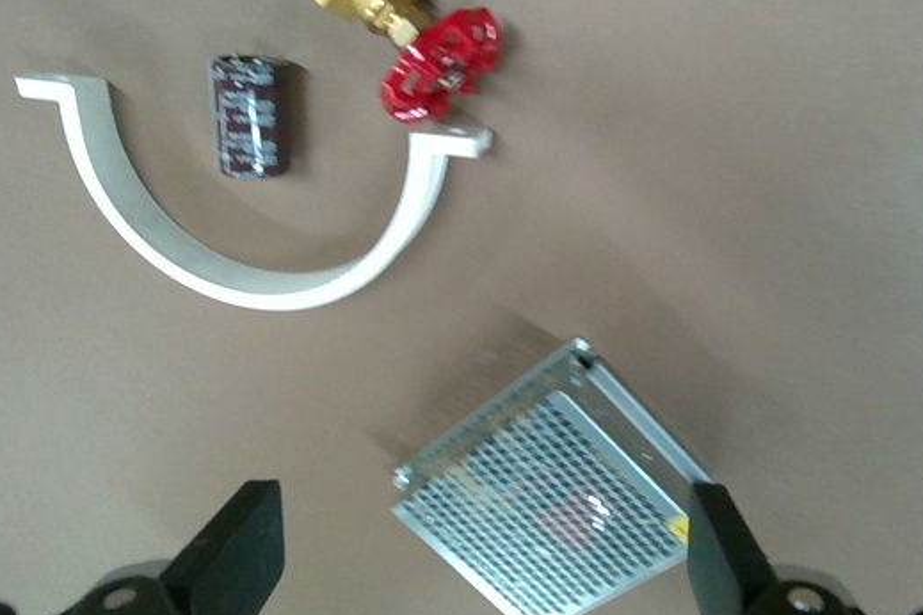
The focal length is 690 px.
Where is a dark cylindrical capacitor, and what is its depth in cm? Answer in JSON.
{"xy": [248, 84], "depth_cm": 26.7}
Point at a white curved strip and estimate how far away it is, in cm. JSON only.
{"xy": [118, 191], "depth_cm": 30.5}
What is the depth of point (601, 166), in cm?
28.5
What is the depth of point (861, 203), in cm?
27.4
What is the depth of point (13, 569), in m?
0.439
